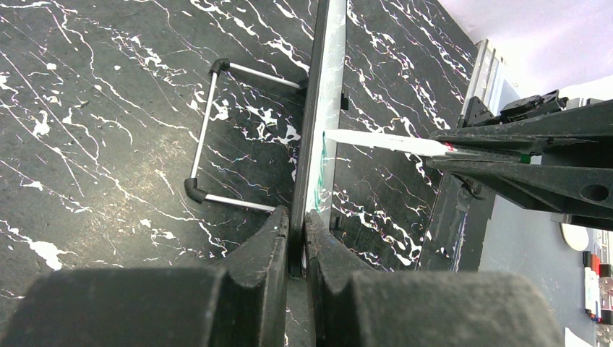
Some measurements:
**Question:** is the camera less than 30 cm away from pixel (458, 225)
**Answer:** No

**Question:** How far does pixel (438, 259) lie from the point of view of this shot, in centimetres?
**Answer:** 44.2 cm

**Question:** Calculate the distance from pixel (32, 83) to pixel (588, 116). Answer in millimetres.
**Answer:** 374 mm

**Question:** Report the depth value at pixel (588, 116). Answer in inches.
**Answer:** 5.9 in

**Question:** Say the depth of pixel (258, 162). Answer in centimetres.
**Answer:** 33.5 cm

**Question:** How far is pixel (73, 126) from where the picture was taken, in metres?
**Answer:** 0.256 m

